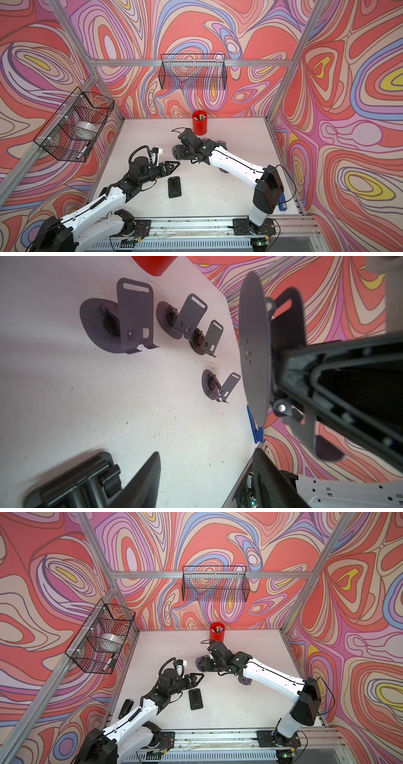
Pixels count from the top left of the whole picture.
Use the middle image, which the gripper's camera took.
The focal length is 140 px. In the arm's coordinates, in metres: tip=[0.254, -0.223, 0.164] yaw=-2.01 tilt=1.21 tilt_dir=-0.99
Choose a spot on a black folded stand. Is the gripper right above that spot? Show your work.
Black folded stand: pixel (72, 482)
Where the gripper would land: (108, 457)
Gap right in the picture: about -0.030 m
Gap up in the picture: about -0.021 m
Picture right, in the arm's axes = (cos(yaw), sin(yaw)) = (cos(-2.01), sin(-2.01)) = (-0.425, -0.905)
Picture up, in the arm's axes = (-sin(yaw), cos(yaw)) = (0.905, -0.425)
Move = gap right * picture right + gap up * picture up = -0.030 * (-0.425, -0.905) + (-0.021) * (0.905, -0.425) = (-0.006, 0.036) m
New position = tip + move = (0.254, -0.223) + (-0.006, 0.036) = (0.248, -0.187) m
Length of the move = sqrt((-0.006)^2 + 0.036^2) = 0.036 m
Lined up (within 0.02 m)? 0.036 >= 0.02, so no
